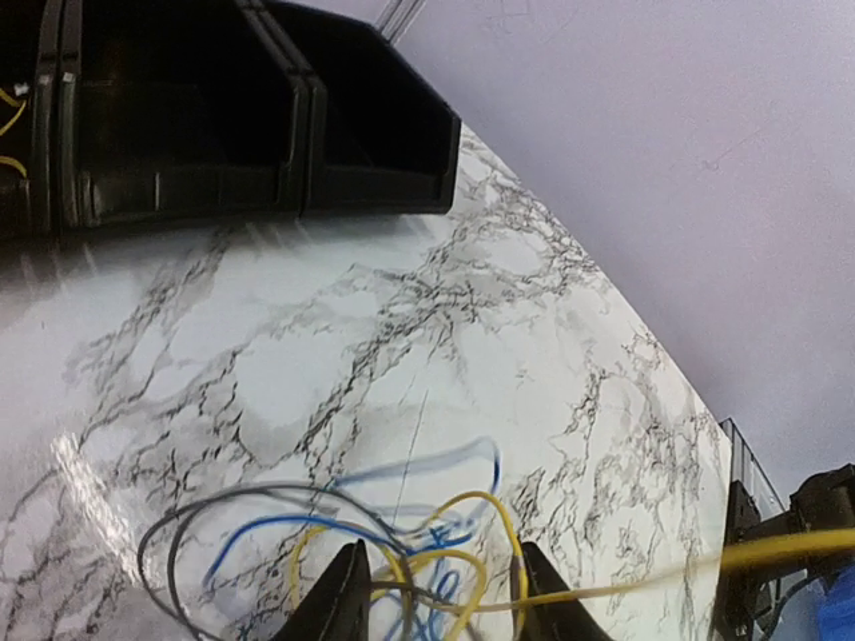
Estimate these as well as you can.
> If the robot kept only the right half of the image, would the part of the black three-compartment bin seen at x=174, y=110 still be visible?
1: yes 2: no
2
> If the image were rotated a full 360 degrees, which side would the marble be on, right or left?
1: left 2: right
1
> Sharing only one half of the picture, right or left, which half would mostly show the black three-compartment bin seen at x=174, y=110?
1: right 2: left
2
